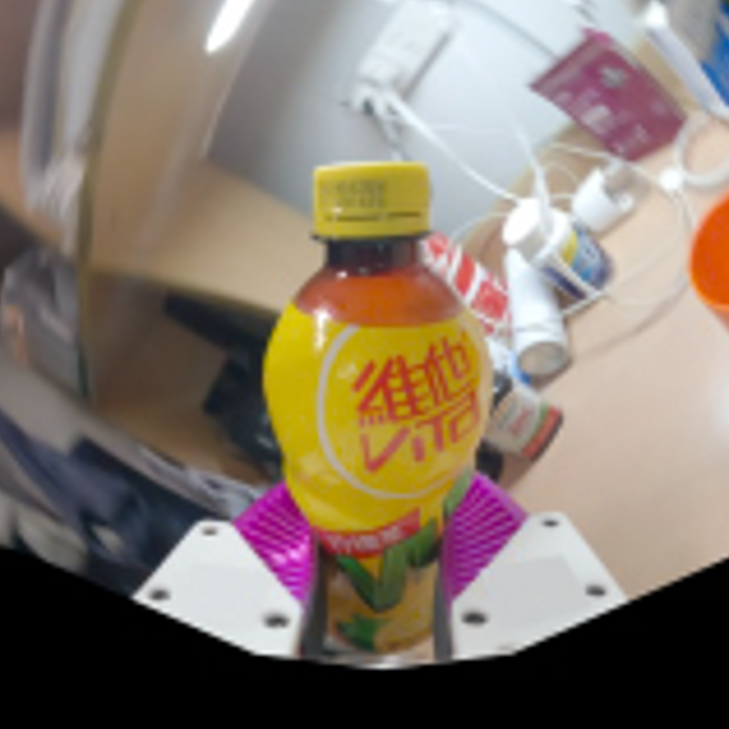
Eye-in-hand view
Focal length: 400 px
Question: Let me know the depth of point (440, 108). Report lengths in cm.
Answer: Roughly 48.2cm.

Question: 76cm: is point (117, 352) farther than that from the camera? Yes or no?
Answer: no

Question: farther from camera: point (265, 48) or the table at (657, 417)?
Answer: Probably point (265, 48).

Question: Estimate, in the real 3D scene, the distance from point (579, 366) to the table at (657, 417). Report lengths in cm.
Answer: About 11.3cm apart.

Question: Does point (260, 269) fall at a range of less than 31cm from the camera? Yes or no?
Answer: no

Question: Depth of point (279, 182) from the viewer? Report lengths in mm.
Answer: Looks like 615mm.

